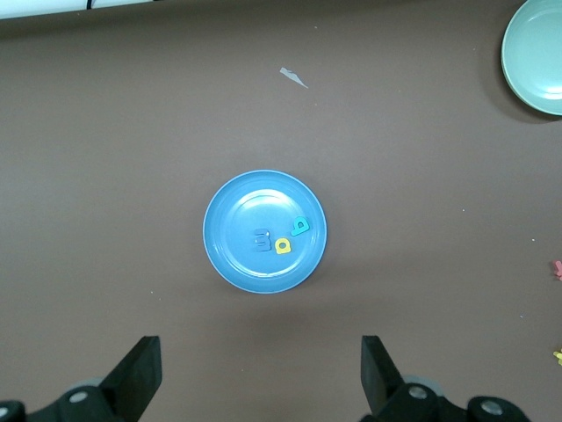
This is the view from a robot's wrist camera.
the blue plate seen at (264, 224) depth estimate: 21.9 inches
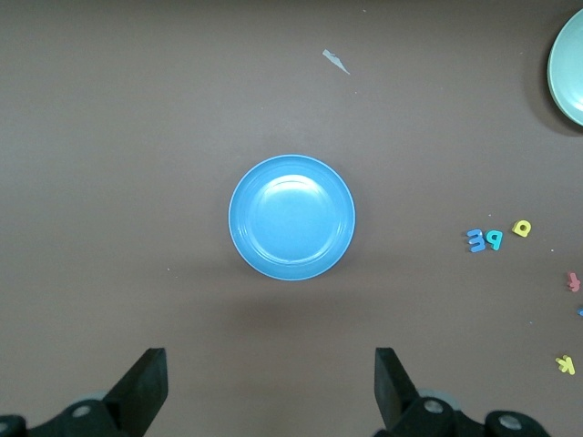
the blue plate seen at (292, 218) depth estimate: 22.3 inches
